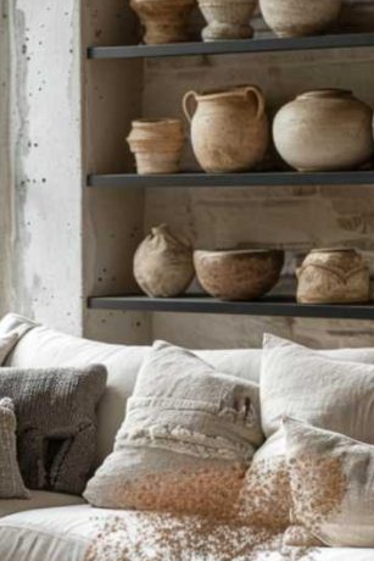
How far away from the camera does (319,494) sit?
3836 millimetres

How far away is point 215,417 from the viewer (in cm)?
481

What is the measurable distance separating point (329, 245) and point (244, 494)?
9.11 feet

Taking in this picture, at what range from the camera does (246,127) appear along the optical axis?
19.0ft

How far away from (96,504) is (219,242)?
1.60 m

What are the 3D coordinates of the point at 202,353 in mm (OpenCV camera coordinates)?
(47, 217, 5220)

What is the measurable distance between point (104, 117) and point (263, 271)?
2.96ft

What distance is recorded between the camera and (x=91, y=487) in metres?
4.89

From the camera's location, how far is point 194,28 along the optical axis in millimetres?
6211

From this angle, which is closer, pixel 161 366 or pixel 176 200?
pixel 161 366

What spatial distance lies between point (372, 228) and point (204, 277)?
1.93 feet

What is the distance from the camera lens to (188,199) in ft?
20.7

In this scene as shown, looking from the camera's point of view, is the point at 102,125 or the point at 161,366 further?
the point at 102,125

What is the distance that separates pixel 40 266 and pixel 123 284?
31cm

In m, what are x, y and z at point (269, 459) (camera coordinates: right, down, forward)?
(0.22, 0.47, 4.62)

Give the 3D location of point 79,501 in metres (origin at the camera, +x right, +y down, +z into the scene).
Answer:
(-0.31, 0.64, 5.05)

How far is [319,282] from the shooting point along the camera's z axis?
5.59 metres

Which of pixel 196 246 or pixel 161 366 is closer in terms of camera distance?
pixel 161 366

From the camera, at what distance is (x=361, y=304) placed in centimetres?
561

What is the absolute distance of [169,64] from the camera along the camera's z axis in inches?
249

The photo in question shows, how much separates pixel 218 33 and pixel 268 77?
28 cm
